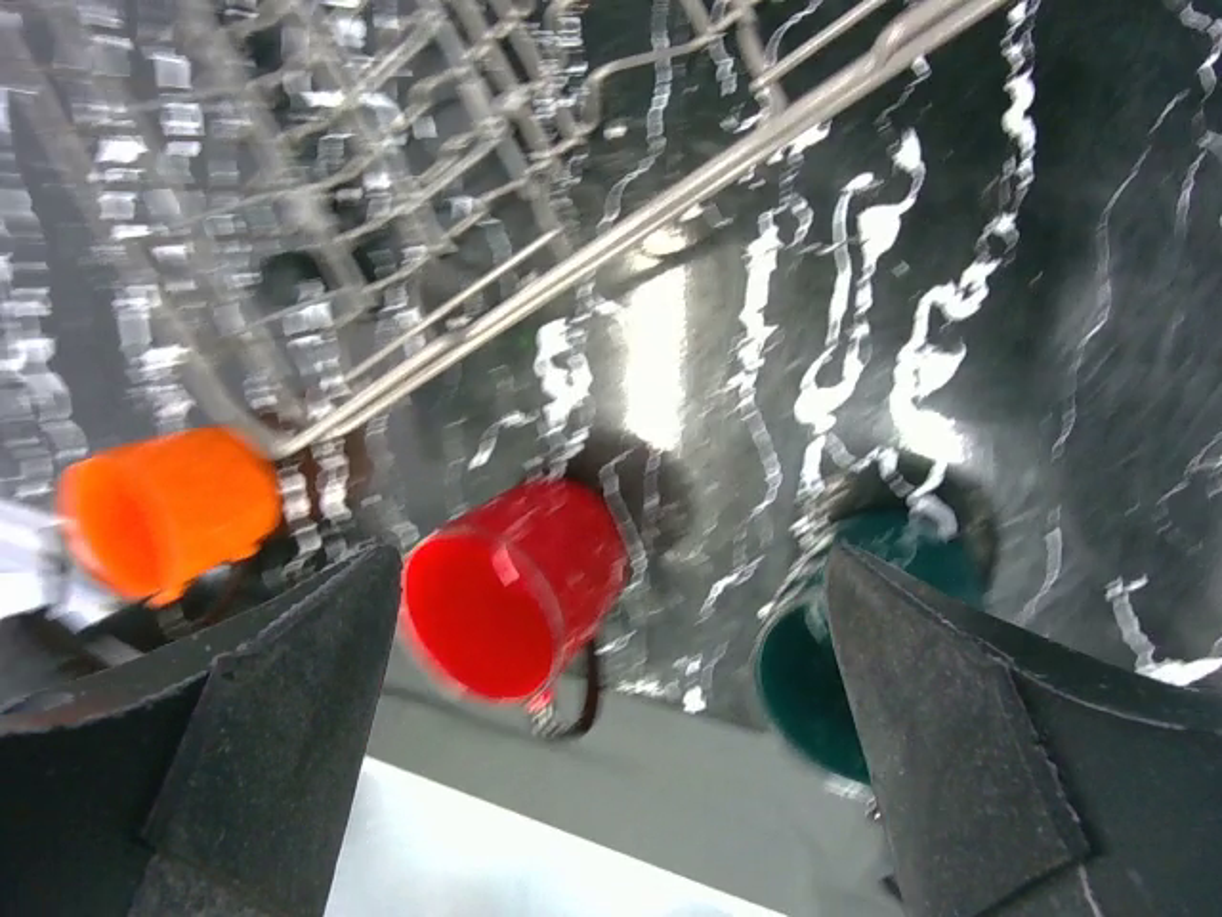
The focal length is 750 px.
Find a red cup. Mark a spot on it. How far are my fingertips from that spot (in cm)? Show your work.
Where the fingertips would meet: pixel (609, 564), depth ≈ 14.9 cm
Red cup: pixel (548, 545), depth ≈ 33.8 cm
Ahead = object depth - fingertip depth = 33.8 - 14.9 = 18.9 cm
Right of the fingertips ≈ -3.0 cm
Down from the fingertips ≈ 1.6 cm
Distance = √(ahead² + right² + down²) = √(18.9² + (-3.0)² + 1.6²) = 19.2 cm
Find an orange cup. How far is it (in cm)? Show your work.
Location: (159, 511)
Edges: (153, 440), (189, 581)
Apparent span = √((189 - 153)² + (581 - 440)²) = 146 px
Physical span ≈ 8.6 cm
Depth = focal length · physical span / apparent span = 750 · 8.6 / 146 = 44.2 cm
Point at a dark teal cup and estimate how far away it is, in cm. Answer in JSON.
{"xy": [799, 686], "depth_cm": 31.1}
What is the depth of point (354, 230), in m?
0.398
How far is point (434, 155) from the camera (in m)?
0.369
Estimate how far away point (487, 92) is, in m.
0.347
